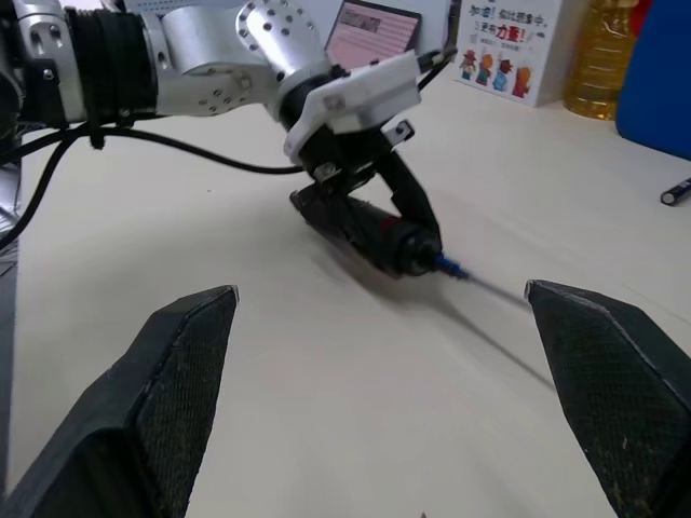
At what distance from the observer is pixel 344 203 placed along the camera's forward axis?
0.30m

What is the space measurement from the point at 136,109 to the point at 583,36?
58.1cm

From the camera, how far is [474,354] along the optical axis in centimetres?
26.8

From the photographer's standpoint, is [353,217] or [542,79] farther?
[542,79]

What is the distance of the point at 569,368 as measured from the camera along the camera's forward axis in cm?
8.4

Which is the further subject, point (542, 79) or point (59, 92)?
point (542, 79)

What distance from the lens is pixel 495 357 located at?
10.46 inches

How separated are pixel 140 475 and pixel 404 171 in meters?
0.28

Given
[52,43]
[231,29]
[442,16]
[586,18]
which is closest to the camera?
[52,43]

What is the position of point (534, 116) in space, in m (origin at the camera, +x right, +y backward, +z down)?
(0.271, -0.589, -0.197)

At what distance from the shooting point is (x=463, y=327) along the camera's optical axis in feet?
0.94

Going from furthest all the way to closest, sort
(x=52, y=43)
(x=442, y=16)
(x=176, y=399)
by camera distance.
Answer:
1. (x=442, y=16)
2. (x=52, y=43)
3. (x=176, y=399)

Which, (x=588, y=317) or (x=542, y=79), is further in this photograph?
(x=542, y=79)

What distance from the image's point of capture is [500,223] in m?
0.38

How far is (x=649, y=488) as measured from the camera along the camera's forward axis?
0.203 feet

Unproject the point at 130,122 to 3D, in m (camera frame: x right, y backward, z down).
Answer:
(-0.139, -0.276, -0.089)

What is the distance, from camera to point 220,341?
9.0 centimetres

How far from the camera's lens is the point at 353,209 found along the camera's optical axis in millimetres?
306

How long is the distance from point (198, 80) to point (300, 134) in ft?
0.25

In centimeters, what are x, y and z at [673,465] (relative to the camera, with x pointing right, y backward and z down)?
(4.8, -6.1, 3.0)

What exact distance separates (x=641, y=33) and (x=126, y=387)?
1.993 feet

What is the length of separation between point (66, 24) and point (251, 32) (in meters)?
0.11

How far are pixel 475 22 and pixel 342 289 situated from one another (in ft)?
1.82
